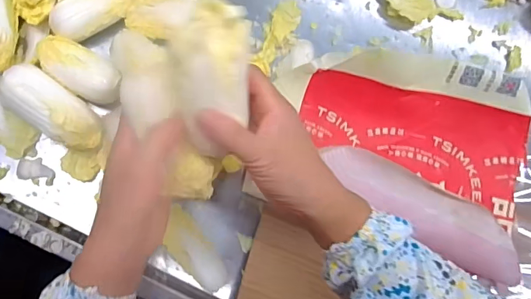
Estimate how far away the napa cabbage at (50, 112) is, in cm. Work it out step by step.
Edge pixels: (3, 73), (100, 144)
Physical size ≈ 13.5 cm
Size in pixels = √((100 - 3)² + (144 - 73)²) = 120 px
Focal length ≈ 420 px
Depth = focal length × physical size / size in pixels = 420 × 13.5 / 120 = 47.2 cm
